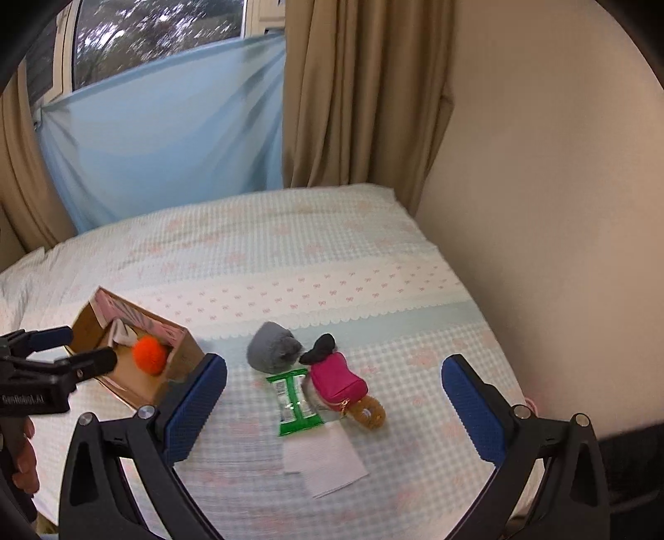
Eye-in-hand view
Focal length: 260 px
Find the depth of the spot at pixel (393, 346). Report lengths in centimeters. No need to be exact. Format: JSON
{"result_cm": 48}
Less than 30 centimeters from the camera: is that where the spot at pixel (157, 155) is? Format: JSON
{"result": false}
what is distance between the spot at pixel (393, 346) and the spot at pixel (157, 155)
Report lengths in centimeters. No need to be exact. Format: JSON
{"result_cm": 110}
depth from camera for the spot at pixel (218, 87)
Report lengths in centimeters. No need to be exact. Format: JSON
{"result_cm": 68}
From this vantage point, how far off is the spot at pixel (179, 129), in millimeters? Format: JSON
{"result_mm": 740}
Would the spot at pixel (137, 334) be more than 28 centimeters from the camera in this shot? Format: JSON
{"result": true}
